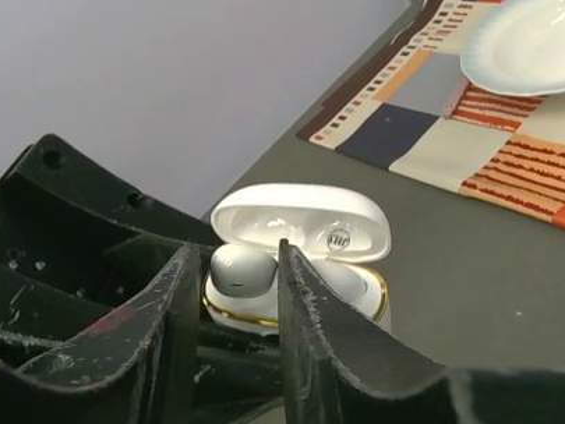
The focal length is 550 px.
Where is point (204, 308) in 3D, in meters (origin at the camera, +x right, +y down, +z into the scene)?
(-0.023, 0.028, 0.159)

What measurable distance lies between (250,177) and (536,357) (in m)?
0.416

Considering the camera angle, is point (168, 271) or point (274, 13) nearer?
point (168, 271)

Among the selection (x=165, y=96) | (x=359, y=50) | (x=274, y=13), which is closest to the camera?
(x=165, y=96)

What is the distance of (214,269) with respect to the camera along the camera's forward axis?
0.154 m

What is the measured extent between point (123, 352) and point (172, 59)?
0.641m

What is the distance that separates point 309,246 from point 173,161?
0.576 metres

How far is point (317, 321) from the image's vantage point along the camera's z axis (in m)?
0.095

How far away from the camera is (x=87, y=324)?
160 millimetres

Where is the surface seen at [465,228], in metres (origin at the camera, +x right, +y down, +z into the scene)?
(0.161, 0.014, 0.493)

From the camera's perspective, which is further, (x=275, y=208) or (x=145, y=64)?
(x=145, y=64)

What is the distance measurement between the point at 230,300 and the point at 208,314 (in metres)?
0.011

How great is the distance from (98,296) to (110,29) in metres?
0.510

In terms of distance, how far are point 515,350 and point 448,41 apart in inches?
17.16

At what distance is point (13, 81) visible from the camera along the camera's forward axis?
577mm

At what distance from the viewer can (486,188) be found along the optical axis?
0.499 metres

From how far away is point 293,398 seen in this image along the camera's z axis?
0.347 feet

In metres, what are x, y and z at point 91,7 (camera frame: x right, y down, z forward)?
(-0.218, -0.233, 0.600)

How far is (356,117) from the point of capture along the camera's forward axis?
2.248ft

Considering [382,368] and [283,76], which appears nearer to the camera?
[382,368]

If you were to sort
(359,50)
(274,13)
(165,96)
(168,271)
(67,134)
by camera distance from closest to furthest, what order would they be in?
(168,271)
(67,134)
(165,96)
(274,13)
(359,50)

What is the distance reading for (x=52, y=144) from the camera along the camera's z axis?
0.186m

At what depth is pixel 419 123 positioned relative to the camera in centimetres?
61.8
